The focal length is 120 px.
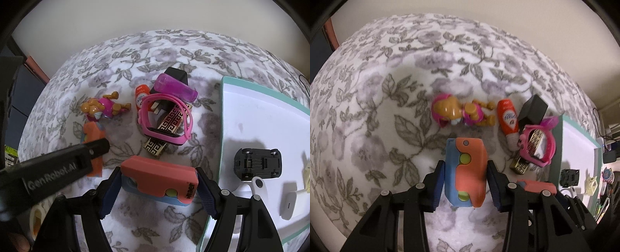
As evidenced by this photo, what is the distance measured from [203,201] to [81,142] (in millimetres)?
152

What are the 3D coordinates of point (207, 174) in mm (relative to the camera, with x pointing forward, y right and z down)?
(127, 59, 45)

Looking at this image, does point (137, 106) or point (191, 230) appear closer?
point (191, 230)

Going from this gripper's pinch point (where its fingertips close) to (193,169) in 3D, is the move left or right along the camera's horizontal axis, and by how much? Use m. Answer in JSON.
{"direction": "right", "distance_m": 0.029}

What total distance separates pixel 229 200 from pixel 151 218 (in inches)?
3.90

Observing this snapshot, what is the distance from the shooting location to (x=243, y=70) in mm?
167

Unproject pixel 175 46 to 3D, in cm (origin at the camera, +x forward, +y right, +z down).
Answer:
(23.2, 4.5, -22.3)

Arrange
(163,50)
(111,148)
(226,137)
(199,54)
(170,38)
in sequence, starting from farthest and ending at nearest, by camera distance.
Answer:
(170,38), (163,50), (199,54), (111,148), (226,137)

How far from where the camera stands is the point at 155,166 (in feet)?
0.320

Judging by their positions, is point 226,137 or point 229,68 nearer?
point 226,137

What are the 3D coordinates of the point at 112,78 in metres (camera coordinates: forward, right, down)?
(0.228, -0.099, -0.128)

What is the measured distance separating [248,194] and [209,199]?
0.084 meters

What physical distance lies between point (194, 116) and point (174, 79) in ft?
0.209

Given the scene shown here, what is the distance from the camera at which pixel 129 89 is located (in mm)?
202

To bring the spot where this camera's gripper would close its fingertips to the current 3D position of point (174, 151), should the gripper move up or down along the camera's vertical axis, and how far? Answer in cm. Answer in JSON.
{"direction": "up", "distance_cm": 1.9}

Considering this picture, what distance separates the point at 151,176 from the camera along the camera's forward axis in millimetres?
92

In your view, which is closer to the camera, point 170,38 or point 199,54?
point 199,54

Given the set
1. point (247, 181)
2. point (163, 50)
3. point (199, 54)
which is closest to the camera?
point (247, 181)

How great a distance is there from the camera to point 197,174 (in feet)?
0.307

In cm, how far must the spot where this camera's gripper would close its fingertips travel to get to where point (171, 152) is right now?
2.9

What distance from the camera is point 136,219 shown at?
0.401ft

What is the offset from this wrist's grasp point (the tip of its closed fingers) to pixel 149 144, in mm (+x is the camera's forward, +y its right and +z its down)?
(11, -11, -27)

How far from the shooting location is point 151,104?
5.65 inches

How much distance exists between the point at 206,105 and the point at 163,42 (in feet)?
0.789

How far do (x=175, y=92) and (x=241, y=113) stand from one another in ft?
0.340

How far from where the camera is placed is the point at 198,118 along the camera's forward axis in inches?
6.07

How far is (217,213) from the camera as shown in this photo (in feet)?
0.187
